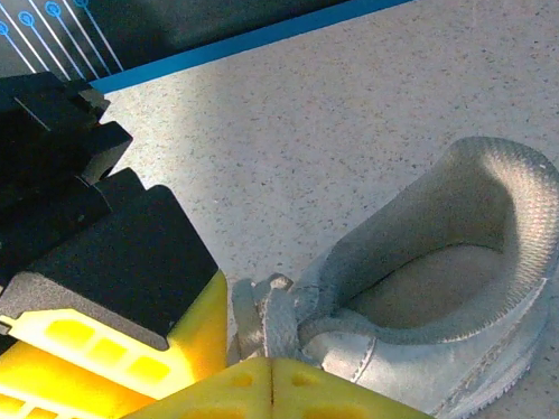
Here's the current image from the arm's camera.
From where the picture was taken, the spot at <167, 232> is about 12.6 cm away.
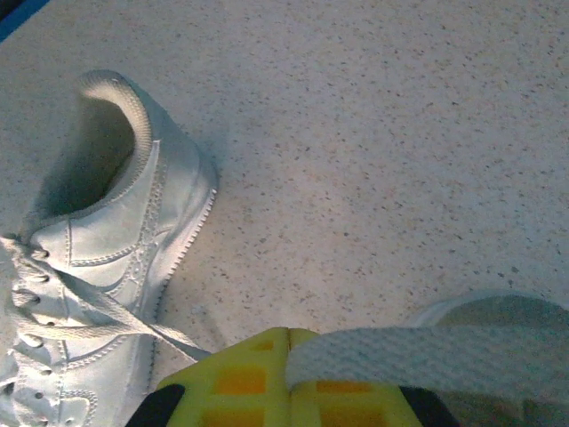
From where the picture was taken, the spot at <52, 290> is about 18.2 cm away.
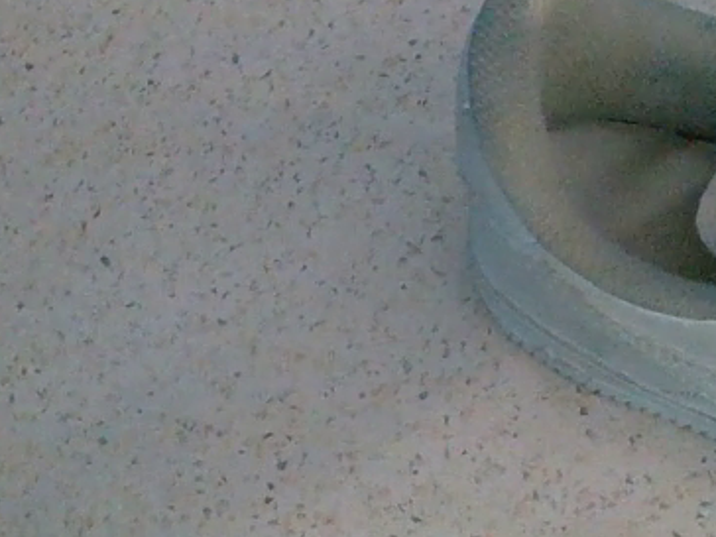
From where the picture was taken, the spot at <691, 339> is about 15.8 cm away.
